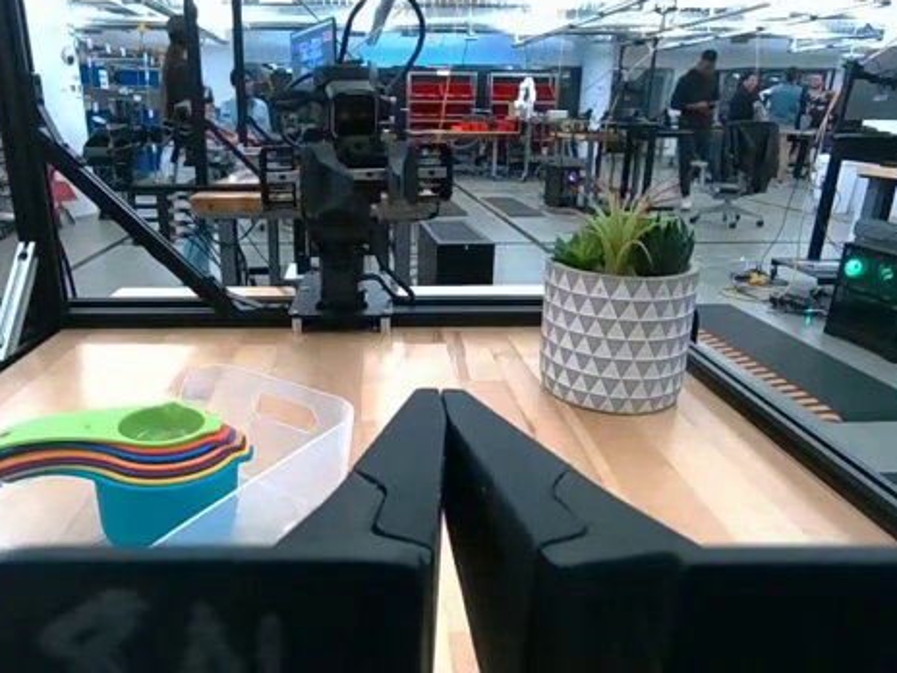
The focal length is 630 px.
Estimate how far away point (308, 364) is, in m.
0.669
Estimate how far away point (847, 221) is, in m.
3.766
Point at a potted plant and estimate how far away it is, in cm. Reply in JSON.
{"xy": [619, 275], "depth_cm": 51.8}
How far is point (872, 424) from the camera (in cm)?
228.2
